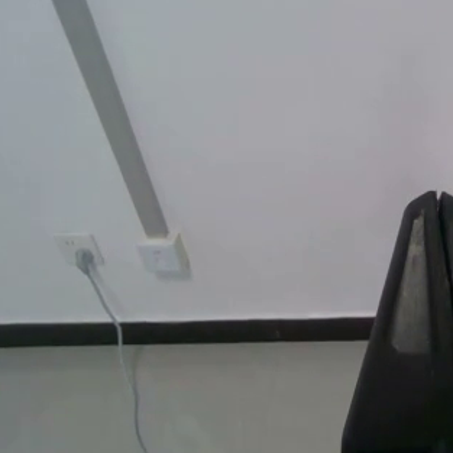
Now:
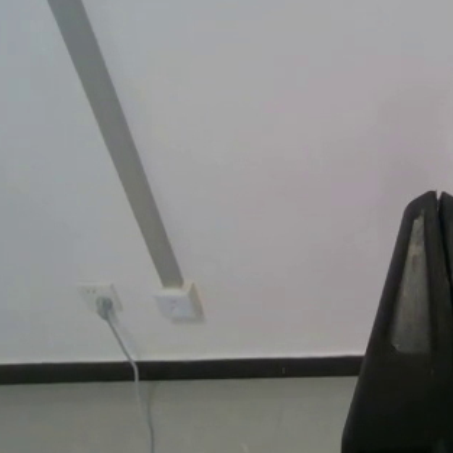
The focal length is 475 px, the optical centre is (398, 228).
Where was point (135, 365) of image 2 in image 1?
[119, 326]
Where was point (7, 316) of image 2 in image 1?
out of view
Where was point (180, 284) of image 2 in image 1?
[164, 234]
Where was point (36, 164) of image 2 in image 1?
[3, 92]
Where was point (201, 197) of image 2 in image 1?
[186, 133]
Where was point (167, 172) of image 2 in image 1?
[147, 103]
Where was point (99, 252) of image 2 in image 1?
[76, 197]
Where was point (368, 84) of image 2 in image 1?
[366, 0]
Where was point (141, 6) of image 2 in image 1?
out of view
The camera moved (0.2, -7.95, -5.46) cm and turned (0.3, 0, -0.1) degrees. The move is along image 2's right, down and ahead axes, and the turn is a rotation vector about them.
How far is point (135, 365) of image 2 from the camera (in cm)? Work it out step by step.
In image 1: (119, 326)
Lens distortion: small
With the camera's turn undone = (119, 326) rotated by (-0.3, 0, 0.1) degrees = (119, 328)
Parallax in y = 328 - 365 = -37 px
Pixels from centre = 328 - 228 = 100 px
Depth = (focal length * move down - pixels from centre * move ahead) / parallax = (475 * (-7.95) - 100 * (-5.46)) / (-37) = (-3776.25 - (-546)) / (-37) = -3230.25 / (-37) = 87.3 cm
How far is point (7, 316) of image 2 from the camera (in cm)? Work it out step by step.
In image 1: out of view, so can't triangulate
Depth by eye ~ 80.1 cm
